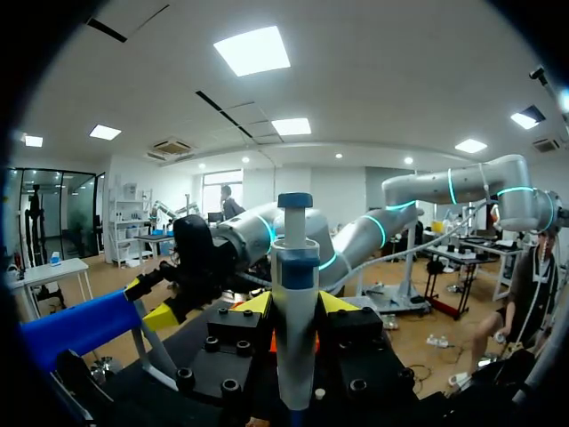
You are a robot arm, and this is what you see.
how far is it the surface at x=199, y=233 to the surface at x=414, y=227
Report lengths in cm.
It's about 247.1 cm.
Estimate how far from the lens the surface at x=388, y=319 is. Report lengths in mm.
Looks like 1631 mm.
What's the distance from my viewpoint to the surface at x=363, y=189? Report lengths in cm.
509.3 cm or so.
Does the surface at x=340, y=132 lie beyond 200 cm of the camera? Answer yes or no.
Yes.
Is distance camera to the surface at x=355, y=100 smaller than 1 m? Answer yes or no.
No.
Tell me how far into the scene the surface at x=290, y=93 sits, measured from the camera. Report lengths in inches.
It's 77.9 in away.
